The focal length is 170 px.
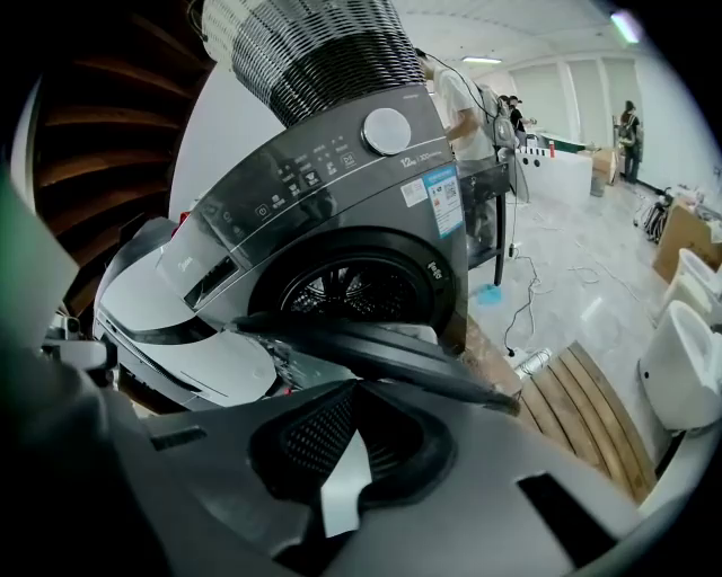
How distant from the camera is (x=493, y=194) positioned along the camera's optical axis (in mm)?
611

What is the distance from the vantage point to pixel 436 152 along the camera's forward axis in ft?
0.654

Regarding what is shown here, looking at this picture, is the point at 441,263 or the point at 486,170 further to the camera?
the point at 486,170

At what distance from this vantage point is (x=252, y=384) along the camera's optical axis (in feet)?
1.985

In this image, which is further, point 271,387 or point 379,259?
point 271,387

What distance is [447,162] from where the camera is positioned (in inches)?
8.33

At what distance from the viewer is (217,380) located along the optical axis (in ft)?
1.700

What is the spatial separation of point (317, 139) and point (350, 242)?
154 mm

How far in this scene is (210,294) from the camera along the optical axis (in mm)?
265

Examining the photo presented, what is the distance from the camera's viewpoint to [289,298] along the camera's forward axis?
12.00 inches

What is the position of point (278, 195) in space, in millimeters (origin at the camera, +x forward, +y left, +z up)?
(198, 112, 132)

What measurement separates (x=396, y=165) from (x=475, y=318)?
1.132m

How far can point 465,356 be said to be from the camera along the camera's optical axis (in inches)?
24.26

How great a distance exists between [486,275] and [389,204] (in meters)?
1.226

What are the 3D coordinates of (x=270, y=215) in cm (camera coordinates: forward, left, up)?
(21.0, 12.8, 10.9)

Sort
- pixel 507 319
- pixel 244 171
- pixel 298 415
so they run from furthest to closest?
pixel 507 319, pixel 244 171, pixel 298 415

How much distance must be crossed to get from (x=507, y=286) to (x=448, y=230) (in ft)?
3.776
